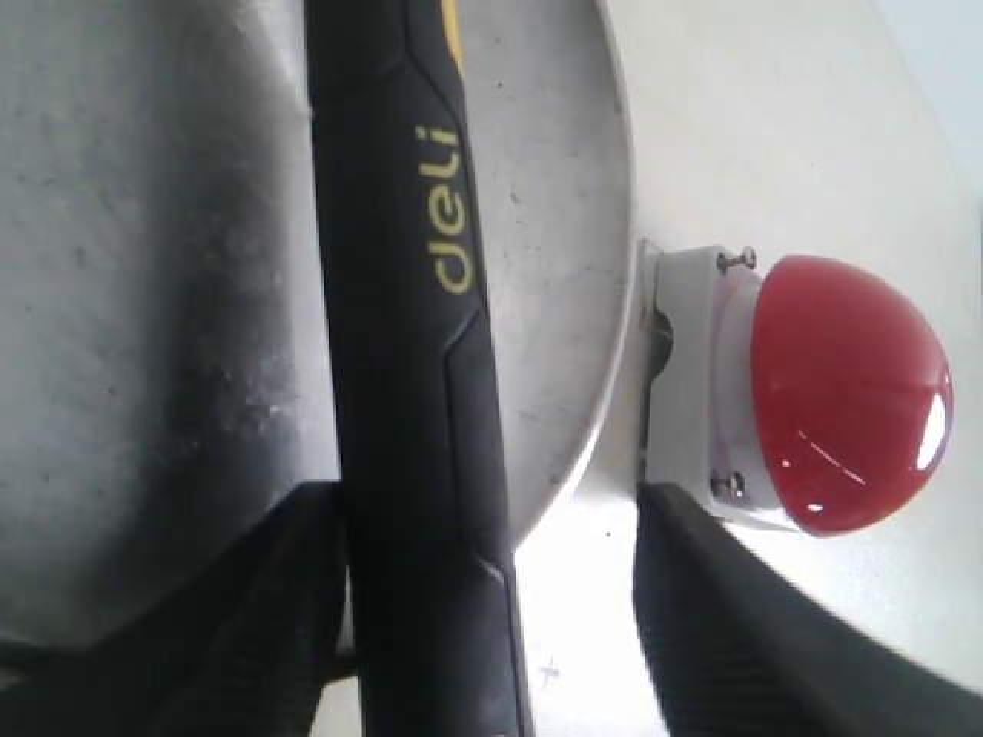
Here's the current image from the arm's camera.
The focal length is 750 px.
**Question:** Is the black handle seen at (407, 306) right of the gripper or left of it?
a) left
b) right
**Answer:** a

**Question:** up or down in the cam view to aim at the black handle
a) down
b) up
**Answer:** b

